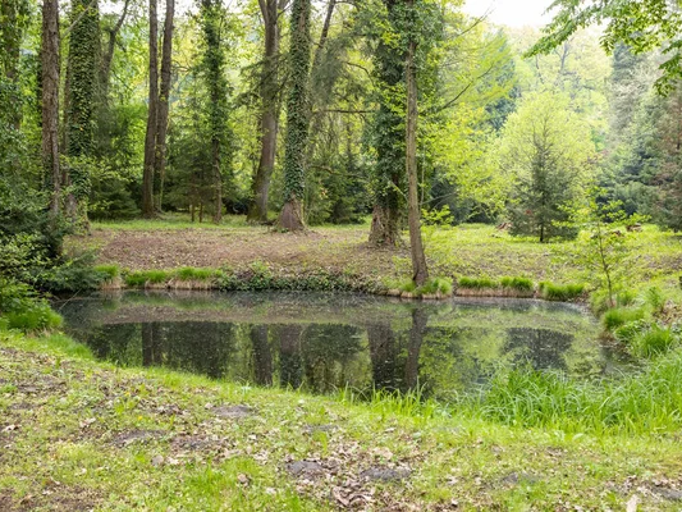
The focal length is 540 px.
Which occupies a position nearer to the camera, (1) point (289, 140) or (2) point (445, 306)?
(2) point (445, 306)

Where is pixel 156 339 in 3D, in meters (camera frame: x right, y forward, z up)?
(-3.64, 10.67, -1.65)

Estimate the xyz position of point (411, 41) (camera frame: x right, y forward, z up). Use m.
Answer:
(1.76, 13.65, 5.38)

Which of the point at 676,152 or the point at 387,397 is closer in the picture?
the point at 387,397

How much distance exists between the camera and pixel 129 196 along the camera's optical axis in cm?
2579

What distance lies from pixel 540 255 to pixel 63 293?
587 inches

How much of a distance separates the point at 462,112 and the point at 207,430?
632 inches

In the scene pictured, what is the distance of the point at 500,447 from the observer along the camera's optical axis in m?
4.42

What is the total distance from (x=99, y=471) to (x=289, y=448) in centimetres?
146

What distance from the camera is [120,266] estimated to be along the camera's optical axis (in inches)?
622

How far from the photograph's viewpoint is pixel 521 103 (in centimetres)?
4134

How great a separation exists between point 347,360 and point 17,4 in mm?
9762

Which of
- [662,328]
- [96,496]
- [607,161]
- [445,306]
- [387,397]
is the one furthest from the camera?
[607,161]

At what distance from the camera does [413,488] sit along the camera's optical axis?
384 centimetres

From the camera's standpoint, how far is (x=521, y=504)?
3531mm

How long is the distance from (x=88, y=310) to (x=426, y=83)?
36.0 feet

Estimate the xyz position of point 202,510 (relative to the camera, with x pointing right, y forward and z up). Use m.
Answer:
(-0.90, 3.51, -1.65)

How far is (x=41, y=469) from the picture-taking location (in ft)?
12.9

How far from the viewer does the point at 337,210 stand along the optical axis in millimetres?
29375

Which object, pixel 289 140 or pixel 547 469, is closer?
pixel 547 469

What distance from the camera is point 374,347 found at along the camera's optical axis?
34.2 feet

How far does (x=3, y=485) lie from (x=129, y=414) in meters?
1.42

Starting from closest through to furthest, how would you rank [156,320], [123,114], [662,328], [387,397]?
[387,397] → [662,328] → [156,320] → [123,114]
